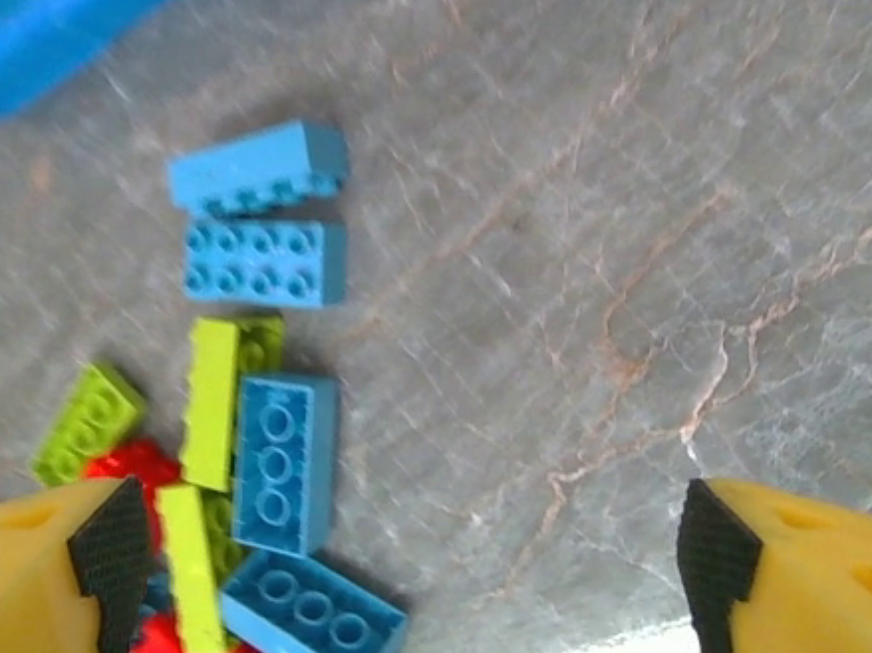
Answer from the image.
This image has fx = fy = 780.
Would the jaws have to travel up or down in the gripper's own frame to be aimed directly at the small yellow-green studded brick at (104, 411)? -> down
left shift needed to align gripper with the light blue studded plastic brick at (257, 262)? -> yes
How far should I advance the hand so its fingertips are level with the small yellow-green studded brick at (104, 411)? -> roughly 20.5 centimeters
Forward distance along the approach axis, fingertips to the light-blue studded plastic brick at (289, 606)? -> roughly 12.7 centimeters
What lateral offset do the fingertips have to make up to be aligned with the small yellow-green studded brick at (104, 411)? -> 13.7 centimeters to the left
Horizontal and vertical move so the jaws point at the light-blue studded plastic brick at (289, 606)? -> 4.5 centimeters to the left, 18.1 centimeters down
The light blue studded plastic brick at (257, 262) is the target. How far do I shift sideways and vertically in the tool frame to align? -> 6.0 centimeters to the left, 7.4 centimeters down
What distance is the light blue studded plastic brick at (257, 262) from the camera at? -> roughly 30.2 centimeters
